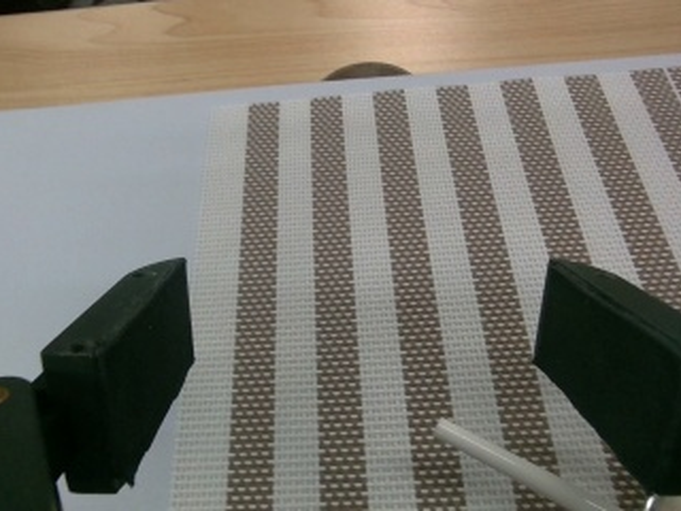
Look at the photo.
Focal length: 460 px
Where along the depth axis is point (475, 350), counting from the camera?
about 124 mm

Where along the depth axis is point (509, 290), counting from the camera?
about 131 mm

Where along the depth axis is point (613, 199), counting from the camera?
about 142 mm

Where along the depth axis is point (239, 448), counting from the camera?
about 116 mm

